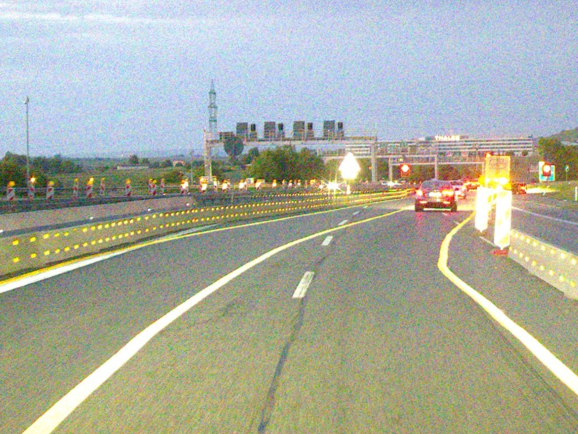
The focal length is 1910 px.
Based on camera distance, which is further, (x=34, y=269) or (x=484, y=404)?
(x=34, y=269)

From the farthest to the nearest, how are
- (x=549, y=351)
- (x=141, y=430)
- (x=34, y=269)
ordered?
(x=34, y=269)
(x=549, y=351)
(x=141, y=430)

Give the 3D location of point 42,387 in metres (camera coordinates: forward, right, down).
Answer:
(13.53, -1.74, 1.19)

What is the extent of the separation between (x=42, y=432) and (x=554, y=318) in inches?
406

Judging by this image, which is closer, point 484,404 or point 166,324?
point 484,404

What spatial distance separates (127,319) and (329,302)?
380 centimetres

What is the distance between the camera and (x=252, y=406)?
1245cm

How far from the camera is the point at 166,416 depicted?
39.4 feet

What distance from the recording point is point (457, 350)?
16.5 meters

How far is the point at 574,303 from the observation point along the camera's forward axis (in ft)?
73.7

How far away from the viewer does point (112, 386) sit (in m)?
13.5

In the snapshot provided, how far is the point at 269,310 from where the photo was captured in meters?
21.0

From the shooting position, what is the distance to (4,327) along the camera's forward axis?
61.2 ft

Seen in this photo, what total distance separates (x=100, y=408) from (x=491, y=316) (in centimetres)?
900

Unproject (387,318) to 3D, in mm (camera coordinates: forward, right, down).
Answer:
(20188, 1037, 1062)

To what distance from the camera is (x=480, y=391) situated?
13403mm

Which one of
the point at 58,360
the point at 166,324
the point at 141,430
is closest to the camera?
the point at 141,430

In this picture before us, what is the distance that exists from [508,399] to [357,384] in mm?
1288

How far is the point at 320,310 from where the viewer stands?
2111cm

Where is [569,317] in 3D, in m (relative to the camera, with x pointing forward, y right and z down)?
(20.64, 3.04, 1.08)

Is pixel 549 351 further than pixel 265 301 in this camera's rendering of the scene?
No

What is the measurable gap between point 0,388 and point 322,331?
5565 mm

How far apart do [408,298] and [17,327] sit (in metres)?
6.29
